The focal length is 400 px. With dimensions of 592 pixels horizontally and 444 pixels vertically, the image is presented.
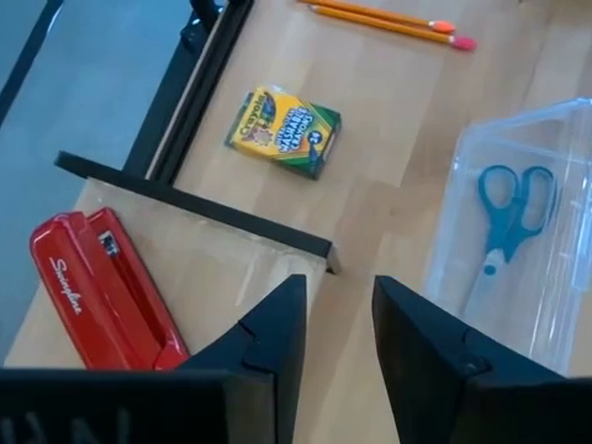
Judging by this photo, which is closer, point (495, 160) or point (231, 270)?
point (231, 270)

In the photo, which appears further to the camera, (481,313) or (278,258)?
(481,313)

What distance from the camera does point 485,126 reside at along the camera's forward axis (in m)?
0.424

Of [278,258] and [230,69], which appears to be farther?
[230,69]

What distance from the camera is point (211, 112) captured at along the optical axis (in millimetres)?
473

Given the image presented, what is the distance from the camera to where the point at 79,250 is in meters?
0.237

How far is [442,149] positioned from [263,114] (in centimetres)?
19.6

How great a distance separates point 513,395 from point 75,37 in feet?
7.011

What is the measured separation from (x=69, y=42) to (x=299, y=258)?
195.3 cm

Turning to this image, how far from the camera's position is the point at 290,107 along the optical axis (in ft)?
1.414

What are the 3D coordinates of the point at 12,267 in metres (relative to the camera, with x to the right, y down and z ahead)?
(-1.058, 0.168, 1.498)

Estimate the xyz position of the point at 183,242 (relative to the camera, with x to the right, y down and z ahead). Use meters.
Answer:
(-0.080, 0.014, 0.286)

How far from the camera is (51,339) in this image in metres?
0.287

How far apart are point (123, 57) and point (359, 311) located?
1699mm

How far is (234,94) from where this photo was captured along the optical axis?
0.474m

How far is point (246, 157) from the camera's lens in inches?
17.89

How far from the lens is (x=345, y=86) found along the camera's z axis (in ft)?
1.500

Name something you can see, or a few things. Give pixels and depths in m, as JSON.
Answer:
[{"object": "blue-handled scissors", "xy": [507, 228], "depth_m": 0.395}, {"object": "red stapler", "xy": [104, 290], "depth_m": 0.234}, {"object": "raised wooden shelf", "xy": [215, 241], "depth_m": 0.283}]
